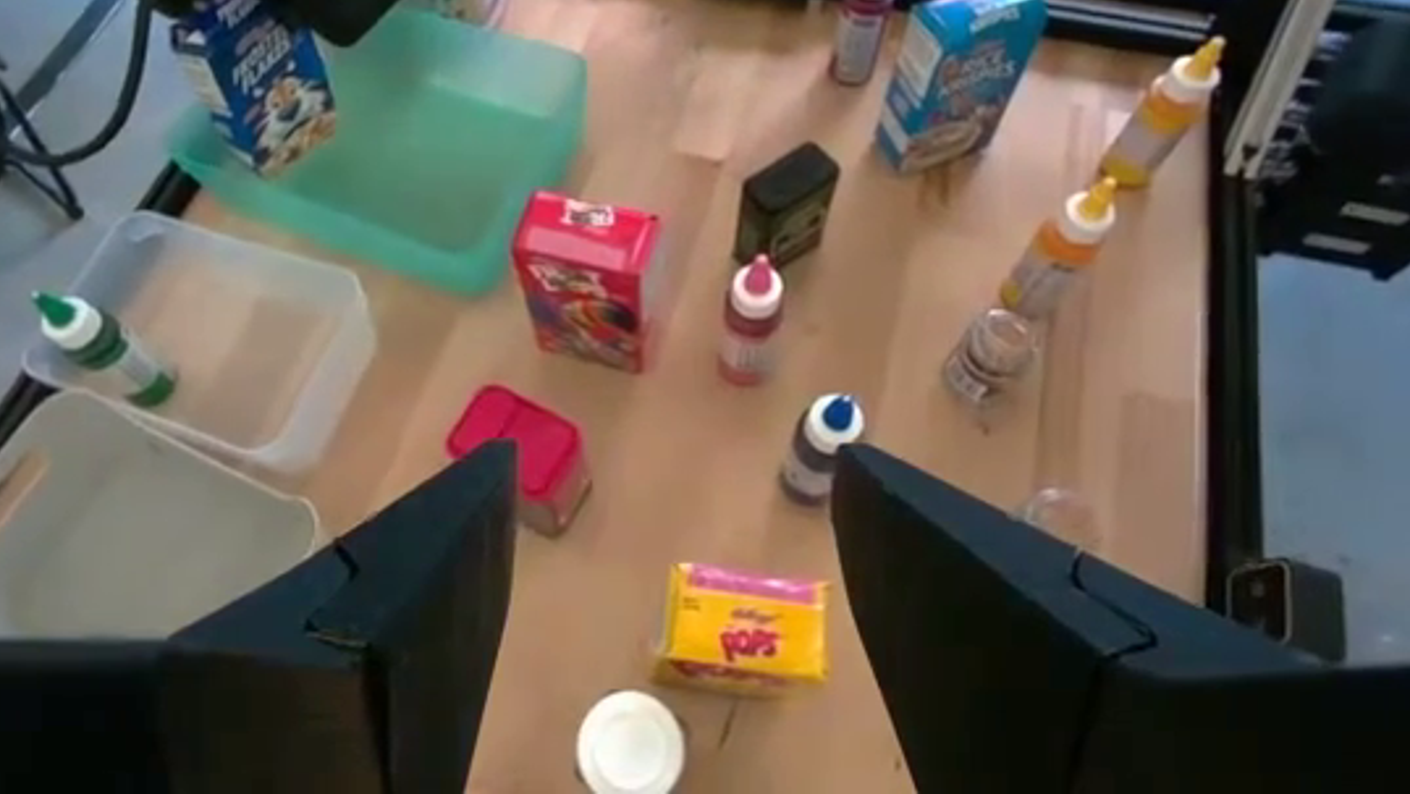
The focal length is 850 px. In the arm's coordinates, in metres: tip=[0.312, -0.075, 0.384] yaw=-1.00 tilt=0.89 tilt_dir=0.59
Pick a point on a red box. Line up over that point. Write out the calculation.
Red box: at (583, 245)
Where the gripper would land: (642, 725)
Error right in the picture ≈ -0.024 m
Error up in the picture ≈ 0.233 m
Picture right, in the arm's axes = (cos(yaw), sin(yaw)) = (cos(-1.00), sin(-1.00)) = (0.540, -0.841)
Picture up, in the arm's axes = (-sin(yaw), cos(yaw)) = (0.841, 0.540)
Move = error right · picture right + error up · picture up = -0.024 · (0.540, -0.841) + 0.233 · (0.841, 0.540) = (0.183, 0.146) m
Target = tip + move = (0.312, -0.075) + (0.183, 0.146) = (0.495, 0.071) m
Distance to move = √(0.183² + 0.146²) = 0.234 m
Already lined up (within 0.02 m)? 0.234 ≥ 0.02, so no
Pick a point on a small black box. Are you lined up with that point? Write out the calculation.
Small black box: at (782, 203)
Where the gripper would land: (642, 725)
Error right in the picture ≈ 0.094 m
Error up in the picture ≈ 0.288 m
Picture right, in the arm's axes = (cos(yaw), sin(yaw)) = (cos(-1.00), sin(-1.00)) = (0.540, -0.841)
Picture up, in the arm's axes = (-sin(yaw), cos(yaw)) = (0.841, 0.540)
Move = error right · picture right + error up · picture up = 0.094 · (0.540, -0.841) + 0.288 · (0.841, 0.540) = (0.293, 0.076) m
Target = tip + move = (0.312, -0.075) + (0.293, 0.076) = (0.605, 0.001) m
Distance to move = √(0.293² + 0.076²) = 0.303 m
Lined up (within 0.02 m)? 0.303 ≥ 0.02, so no
